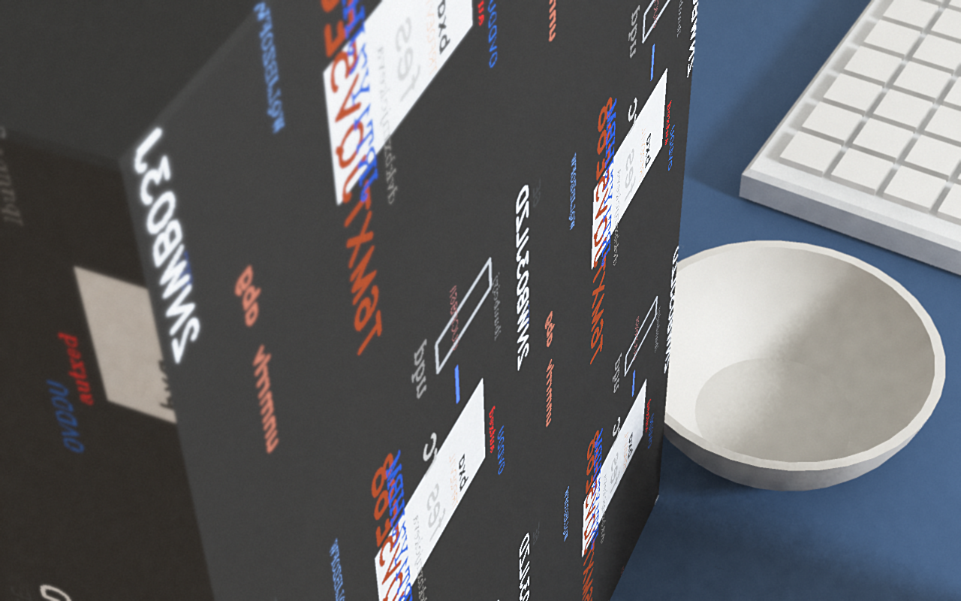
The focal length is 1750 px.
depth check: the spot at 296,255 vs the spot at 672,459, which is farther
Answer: spot at 672,459
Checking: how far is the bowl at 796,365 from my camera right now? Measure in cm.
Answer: 55.0
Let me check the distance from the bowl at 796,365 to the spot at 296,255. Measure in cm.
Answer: 34.6
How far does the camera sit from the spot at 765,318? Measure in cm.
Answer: 55.3
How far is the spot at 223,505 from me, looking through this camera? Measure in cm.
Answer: 22.7
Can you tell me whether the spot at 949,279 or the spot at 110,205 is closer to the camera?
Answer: spot at 110,205
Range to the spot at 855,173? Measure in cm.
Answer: 59.5
